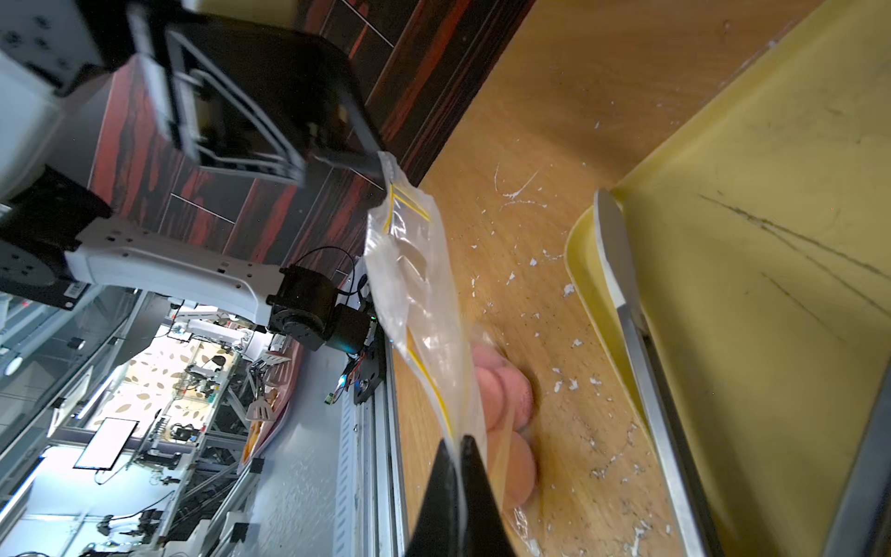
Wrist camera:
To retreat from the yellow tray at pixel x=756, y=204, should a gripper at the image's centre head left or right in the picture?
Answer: Left
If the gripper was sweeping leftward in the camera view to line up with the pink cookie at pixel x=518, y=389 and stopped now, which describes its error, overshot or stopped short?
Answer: Overshot
